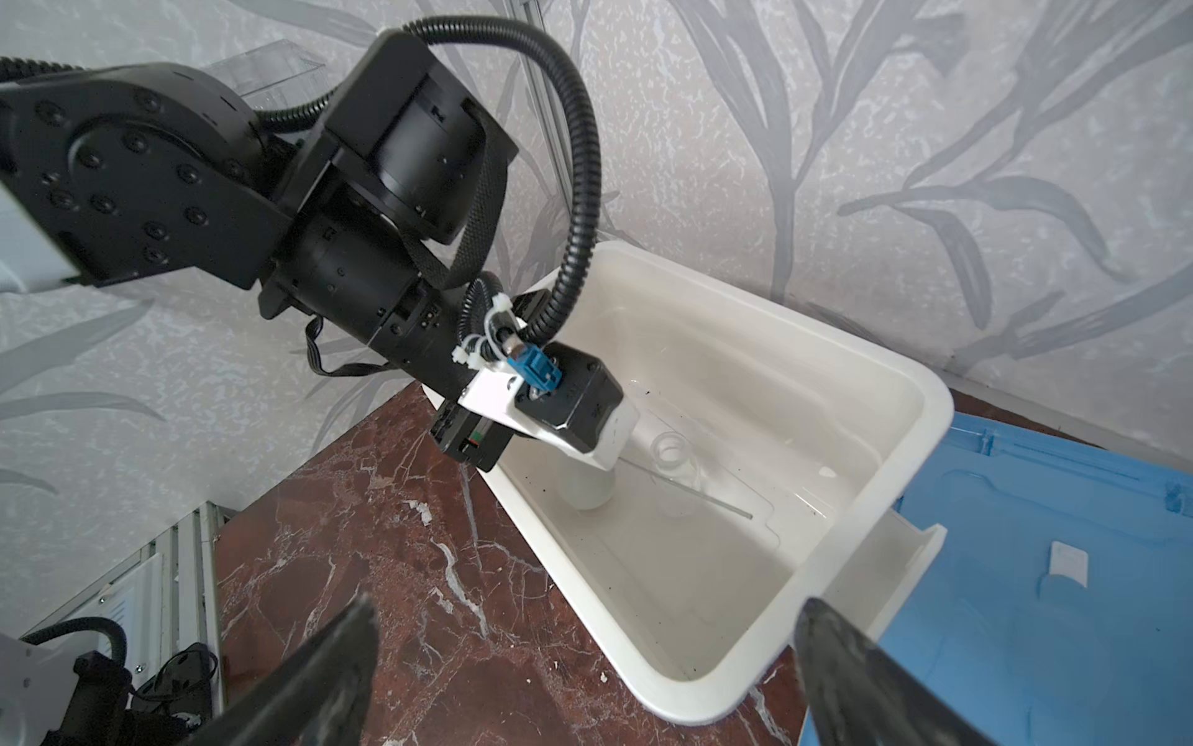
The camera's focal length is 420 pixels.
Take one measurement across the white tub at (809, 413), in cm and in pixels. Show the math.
Real span ~ 24.1 cm
Edges: (626, 683), (808, 318)
Span in the image = sqrt((808 - 626)**2 + (683 - 318)**2) = 408 px
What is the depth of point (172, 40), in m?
0.42
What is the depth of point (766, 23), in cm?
39.8
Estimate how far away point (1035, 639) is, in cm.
28.5
